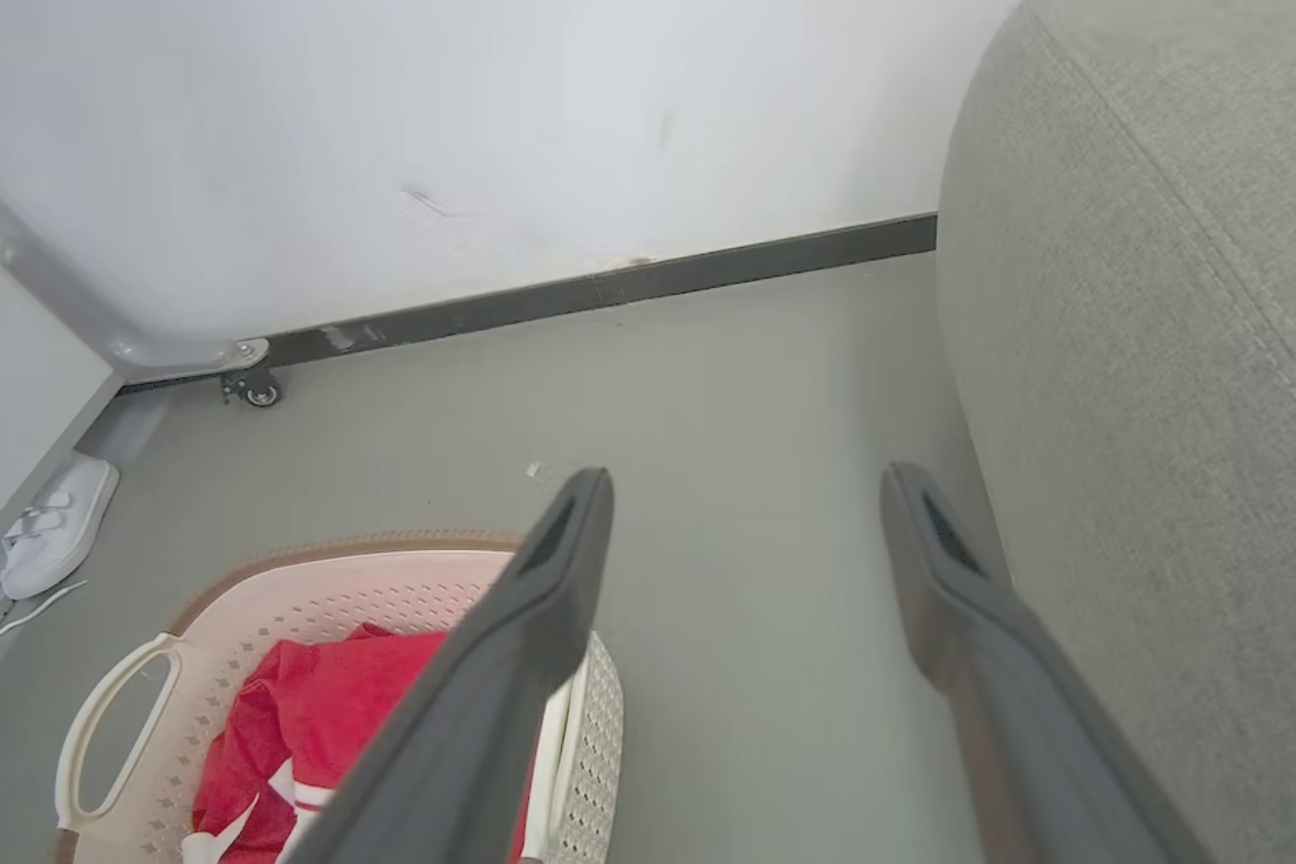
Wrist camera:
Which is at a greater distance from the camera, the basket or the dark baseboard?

the dark baseboard

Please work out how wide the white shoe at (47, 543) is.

approx. 7.4 cm

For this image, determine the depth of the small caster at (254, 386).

approx. 77.0 cm

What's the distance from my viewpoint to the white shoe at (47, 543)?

approx. 67.2 cm

